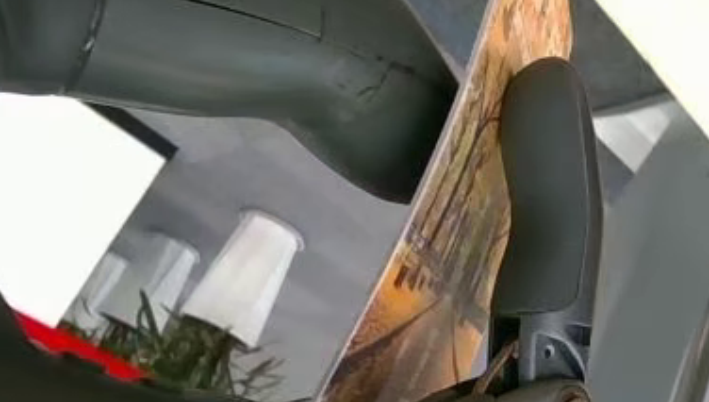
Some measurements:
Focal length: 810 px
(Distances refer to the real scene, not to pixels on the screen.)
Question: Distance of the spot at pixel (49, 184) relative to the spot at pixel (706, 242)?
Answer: 2.12 m

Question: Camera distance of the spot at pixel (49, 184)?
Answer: 2.75 m

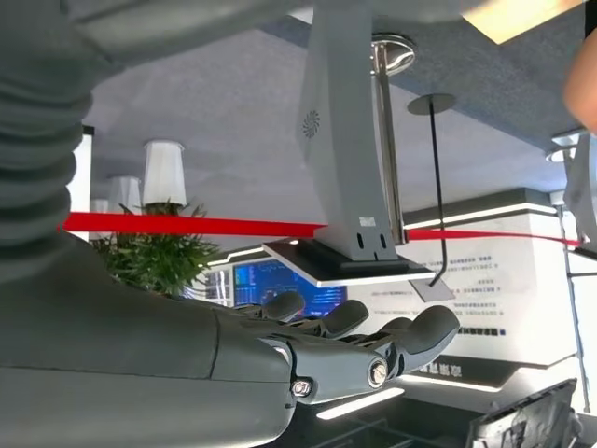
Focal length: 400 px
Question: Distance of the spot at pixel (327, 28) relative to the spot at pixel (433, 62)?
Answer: 0.86 m

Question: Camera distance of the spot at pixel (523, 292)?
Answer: 3.91 m

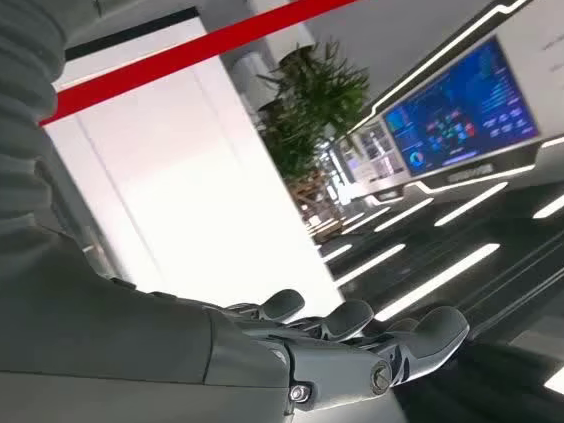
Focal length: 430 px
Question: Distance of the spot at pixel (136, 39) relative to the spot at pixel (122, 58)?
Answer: 0.13 m

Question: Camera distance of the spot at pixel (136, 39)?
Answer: 2.37 m

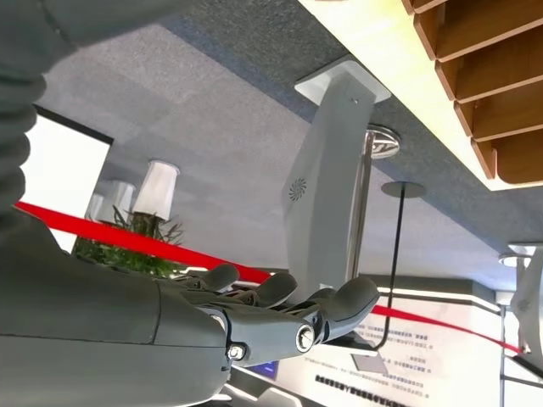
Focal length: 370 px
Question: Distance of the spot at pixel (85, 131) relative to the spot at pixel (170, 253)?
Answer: 1.77 m

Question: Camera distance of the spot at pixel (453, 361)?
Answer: 3.86 m

